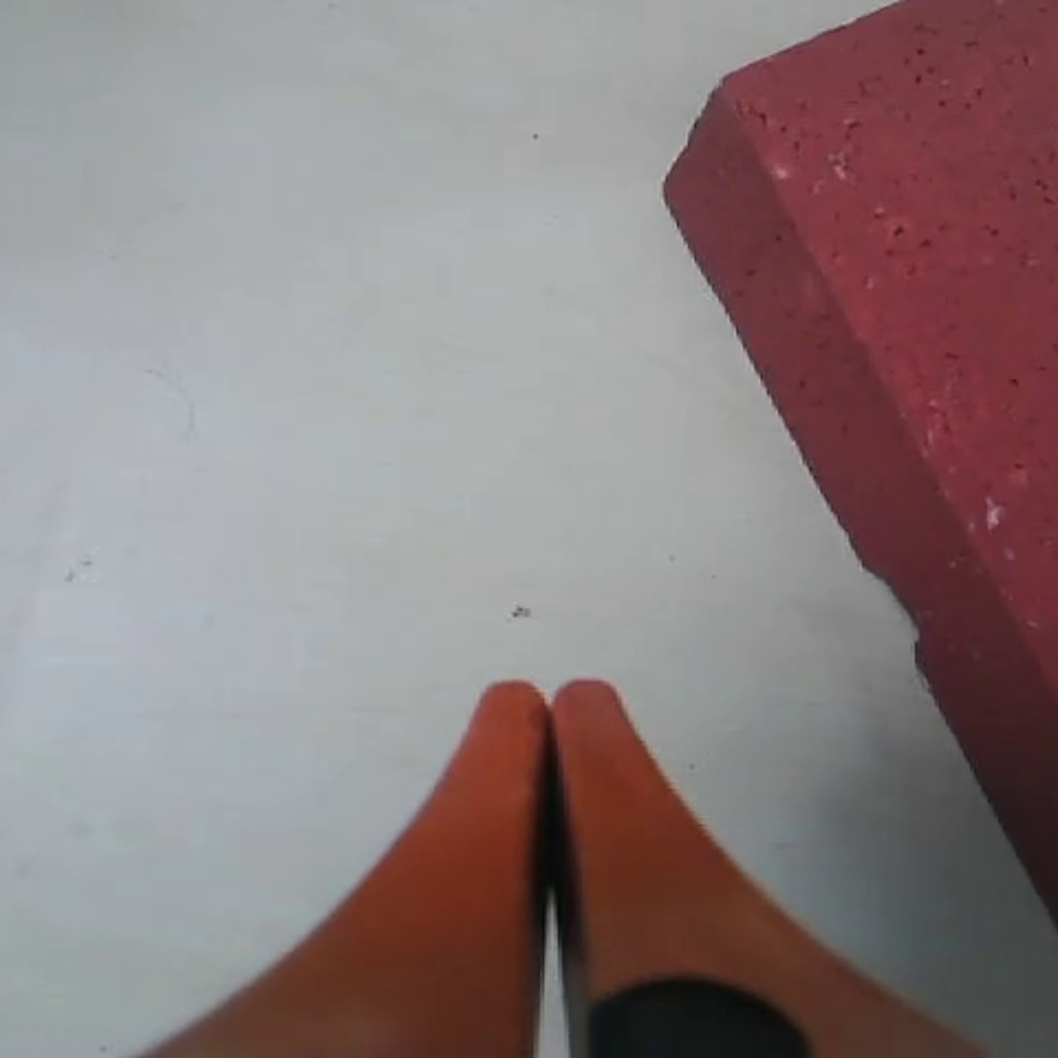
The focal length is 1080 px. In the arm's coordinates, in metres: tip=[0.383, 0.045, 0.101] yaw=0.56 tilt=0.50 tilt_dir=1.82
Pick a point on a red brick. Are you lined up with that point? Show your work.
Red brick: at (1026, 397)
Going straight down, the gripper lands at: (453, 689)
Gap right in the picture: about 0.102 m
Gap up in the picture: about 0.058 m
Picture right, in the arm's axes = (cos(yaw), sin(yaw)) = (cos(0.56), sin(0.56)) = (0.847, 0.531)
Picture up, in the arm's axes = (-sin(yaw), cos(yaw)) = (-0.531, 0.847)
Move = gap right * picture right + gap up * picture up = 0.102 * (0.847, 0.531) + 0.058 * (-0.531, 0.847) = (0.056, 0.103) m
Target = tip + move = (0.383, 0.045) + (0.056, 0.103) = (0.439, 0.148) m
Length of the move = sqrt(0.056^2 + 0.103^2) = 0.117 m
Lined up (within 0.02 m)? 0.117 >= 0.02, so no
